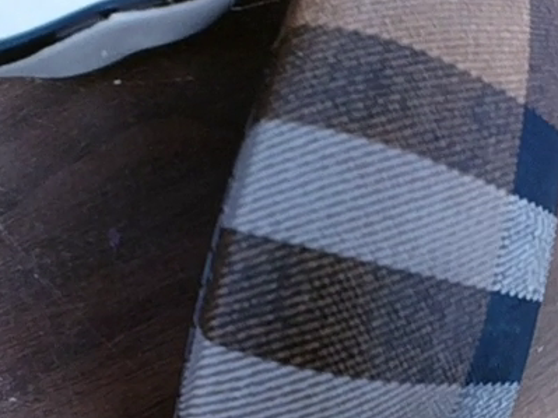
(1) i need the depth for the point at x=388, y=365
Solution: Along the camera's viewing axis, the point at x=388, y=365 is 6.5 cm out.
(2) What's the camera's distance to the point at x=372, y=322?
Solution: From the lens, the point at x=372, y=322 is about 6.4 cm away.
(3) Is the camera closer to the point at x=361, y=278 than to the point at x=13, y=84? Return a boolean.
Solution: True
(4) Need to know if the point at x=322, y=386 is further from the camera than the point at x=154, y=330. Return a boolean.
Solution: False
